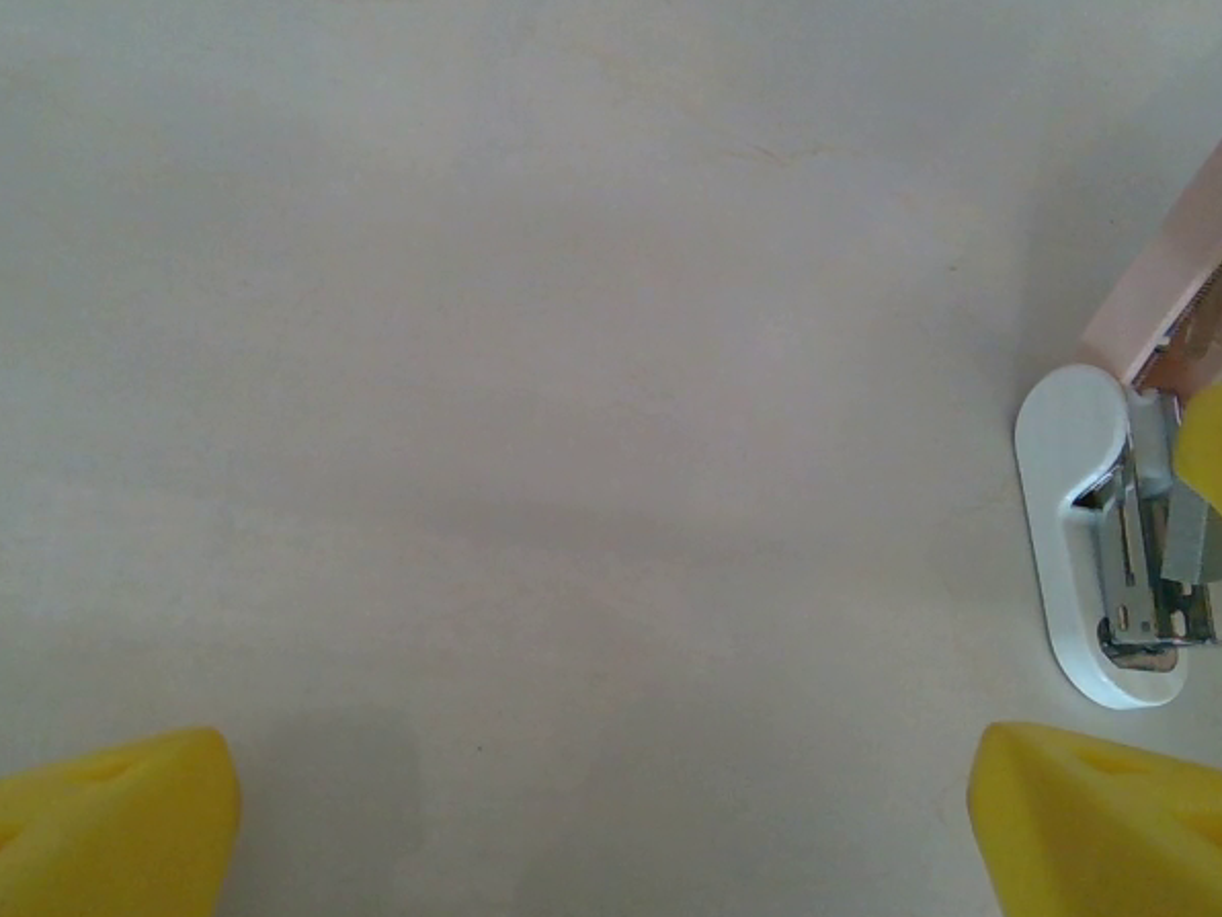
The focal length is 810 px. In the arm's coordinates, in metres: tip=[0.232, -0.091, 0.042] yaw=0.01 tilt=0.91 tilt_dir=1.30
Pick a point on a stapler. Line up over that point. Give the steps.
Stapler: at (1132, 548)
Going straight down, the gripper lands at: (534, 777)
Offset right in the picture ≈ 0.111 m
Offset up in the picture ≈ 0.040 m
Picture right, in the arm's axes = (cos(yaw), sin(yaw)) = (cos(0.01), sin(0.01)) = (1.000, 0.010)
Picture up, in the arm's axes = (-sin(yaw), cos(yaw)) = (-0.010, 1.000)
Move = offset right * picture right + offset up * picture up = 0.111 * (1.000, 0.010) + 0.040 * (-0.010, 1.000) = (0.111, 0.041) m
New position = tip + move = (0.232, -0.091) + (0.111, 0.041) = (0.343, -0.050) m
Length of the move = sqrt(0.111^2 + 0.041^2) = 0.118 m
Lined up already (within 0.02 m)? 0.118 >= 0.02, so no
